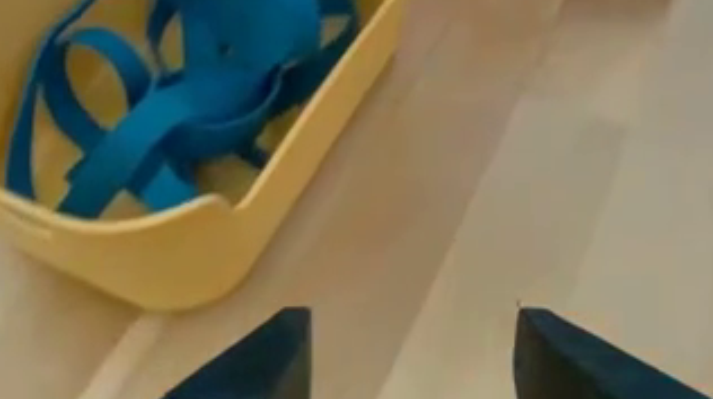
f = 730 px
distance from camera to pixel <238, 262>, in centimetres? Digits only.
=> 25.4
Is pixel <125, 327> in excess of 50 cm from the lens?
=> No
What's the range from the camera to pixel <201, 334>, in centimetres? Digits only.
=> 26.2
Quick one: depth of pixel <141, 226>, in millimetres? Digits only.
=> 194
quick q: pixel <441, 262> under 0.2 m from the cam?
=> No
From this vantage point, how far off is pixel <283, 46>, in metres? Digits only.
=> 0.305
